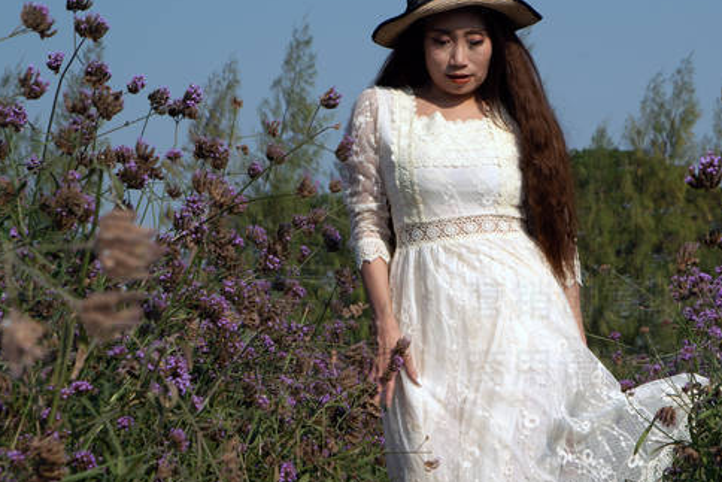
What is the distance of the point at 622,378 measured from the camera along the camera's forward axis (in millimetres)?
6682

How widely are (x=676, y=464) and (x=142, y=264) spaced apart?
1.91 metres

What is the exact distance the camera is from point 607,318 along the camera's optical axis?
28.3ft

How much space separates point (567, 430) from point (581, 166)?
7.11m

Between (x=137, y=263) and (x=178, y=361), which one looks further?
(x=178, y=361)

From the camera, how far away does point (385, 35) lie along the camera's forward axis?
4.00 meters

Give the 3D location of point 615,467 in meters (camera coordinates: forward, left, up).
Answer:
(3.46, -0.71, -0.63)

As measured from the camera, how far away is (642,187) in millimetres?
10280

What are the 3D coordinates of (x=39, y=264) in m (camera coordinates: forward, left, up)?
(2.72, 0.67, -0.05)

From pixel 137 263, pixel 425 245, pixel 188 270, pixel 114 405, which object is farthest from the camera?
pixel 425 245

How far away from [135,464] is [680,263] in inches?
59.6

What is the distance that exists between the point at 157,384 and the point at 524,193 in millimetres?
1513

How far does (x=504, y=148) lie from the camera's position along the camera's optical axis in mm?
3799

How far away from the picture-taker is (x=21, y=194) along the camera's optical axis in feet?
9.81

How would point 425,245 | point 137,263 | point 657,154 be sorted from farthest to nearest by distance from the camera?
point 657,154 → point 425,245 → point 137,263

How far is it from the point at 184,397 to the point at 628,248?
741 cm

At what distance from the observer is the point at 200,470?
268 centimetres

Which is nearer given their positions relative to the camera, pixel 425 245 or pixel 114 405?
pixel 114 405

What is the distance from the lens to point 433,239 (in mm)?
3713

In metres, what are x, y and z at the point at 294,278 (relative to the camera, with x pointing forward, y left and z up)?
(4.24, 0.22, -0.13)

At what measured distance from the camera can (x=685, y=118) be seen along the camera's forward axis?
43.0 ft

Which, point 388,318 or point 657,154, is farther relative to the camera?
point 657,154

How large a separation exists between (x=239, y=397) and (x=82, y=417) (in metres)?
0.80
